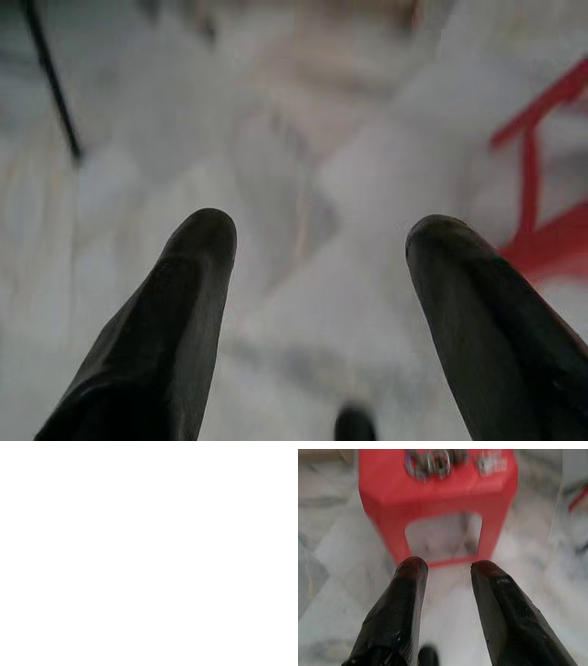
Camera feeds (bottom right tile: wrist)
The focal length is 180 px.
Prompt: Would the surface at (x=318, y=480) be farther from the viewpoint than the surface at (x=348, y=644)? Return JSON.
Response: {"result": true}

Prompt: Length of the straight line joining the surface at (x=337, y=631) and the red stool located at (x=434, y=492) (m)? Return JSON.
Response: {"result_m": 0.644}

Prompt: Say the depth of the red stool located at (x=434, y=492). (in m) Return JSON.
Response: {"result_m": 0.299}

